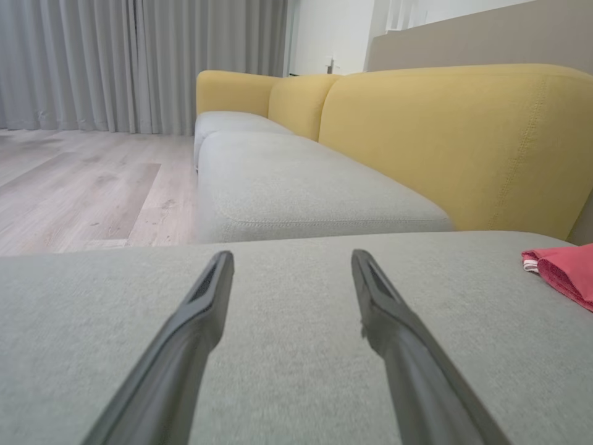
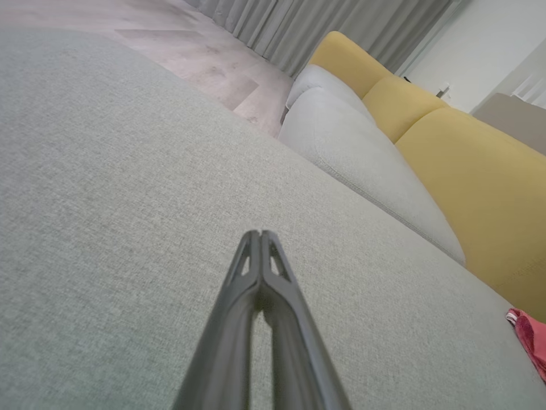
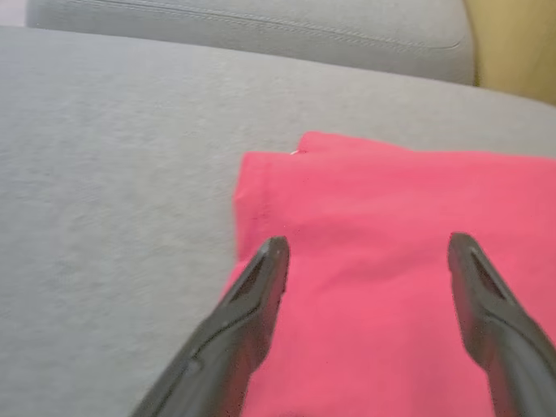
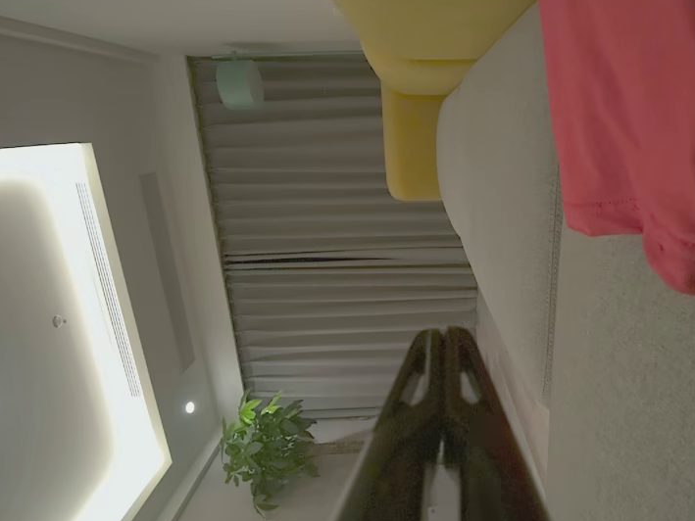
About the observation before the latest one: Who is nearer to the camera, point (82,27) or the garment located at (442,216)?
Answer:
The garment located at (442,216)
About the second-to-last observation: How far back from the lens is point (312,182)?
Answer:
25.1 cm
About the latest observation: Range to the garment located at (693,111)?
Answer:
12.5 cm
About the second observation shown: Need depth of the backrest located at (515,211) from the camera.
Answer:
78.2 cm
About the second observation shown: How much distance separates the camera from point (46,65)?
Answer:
24.0 cm
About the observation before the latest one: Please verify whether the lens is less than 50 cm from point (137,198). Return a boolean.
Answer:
True
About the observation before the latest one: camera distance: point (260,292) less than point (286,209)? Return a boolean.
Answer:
True
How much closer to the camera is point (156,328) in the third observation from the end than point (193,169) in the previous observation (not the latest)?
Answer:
12.7 cm
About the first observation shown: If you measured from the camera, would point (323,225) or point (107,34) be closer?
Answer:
Point (323,225)
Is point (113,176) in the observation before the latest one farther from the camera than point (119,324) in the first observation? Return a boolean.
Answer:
True
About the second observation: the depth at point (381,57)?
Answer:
324.5 cm
